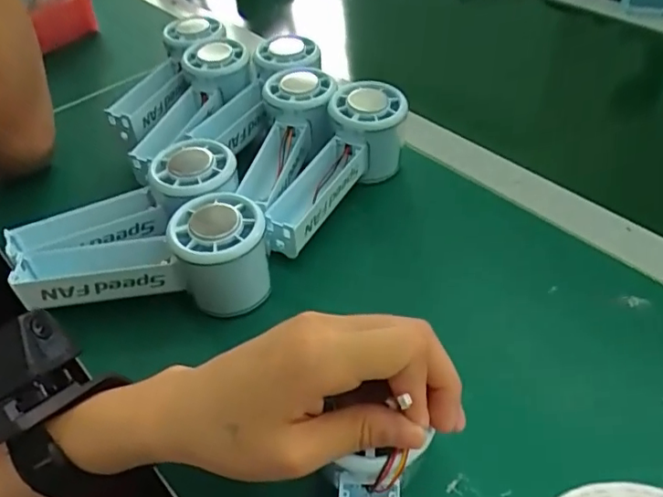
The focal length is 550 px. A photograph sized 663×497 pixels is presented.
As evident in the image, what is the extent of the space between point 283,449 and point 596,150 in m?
1.052

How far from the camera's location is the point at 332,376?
20.1 centimetres

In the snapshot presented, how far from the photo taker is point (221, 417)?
21.6 cm

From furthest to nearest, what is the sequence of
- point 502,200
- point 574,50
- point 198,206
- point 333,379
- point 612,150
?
point 612,150 > point 574,50 > point 502,200 > point 198,206 > point 333,379

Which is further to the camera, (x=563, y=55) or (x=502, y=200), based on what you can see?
(x=563, y=55)

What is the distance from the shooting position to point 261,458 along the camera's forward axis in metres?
0.209

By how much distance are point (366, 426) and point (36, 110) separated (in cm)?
35.4

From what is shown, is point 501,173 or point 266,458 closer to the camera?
point 266,458

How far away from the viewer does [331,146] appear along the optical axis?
404 millimetres

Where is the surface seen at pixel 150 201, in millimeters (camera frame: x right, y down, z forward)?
(-125, -32, 381)

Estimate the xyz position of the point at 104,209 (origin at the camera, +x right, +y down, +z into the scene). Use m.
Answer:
(-0.156, -0.027, 0.379)

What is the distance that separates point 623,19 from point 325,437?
715 mm

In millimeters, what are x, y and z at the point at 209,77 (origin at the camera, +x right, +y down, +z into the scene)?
(-101, -142, 457)

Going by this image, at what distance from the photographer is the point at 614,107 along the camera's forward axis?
956 mm

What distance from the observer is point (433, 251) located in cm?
50.2

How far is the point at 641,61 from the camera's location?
0.838 m

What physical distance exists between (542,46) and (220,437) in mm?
671

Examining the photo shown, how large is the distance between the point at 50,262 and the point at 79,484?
0.483 feet

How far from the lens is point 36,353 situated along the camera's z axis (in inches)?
9.34

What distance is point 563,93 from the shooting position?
880 millimetres

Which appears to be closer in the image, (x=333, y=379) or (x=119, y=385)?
(x=333, y=379)

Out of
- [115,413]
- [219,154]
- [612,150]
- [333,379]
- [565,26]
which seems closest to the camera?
[333,379]
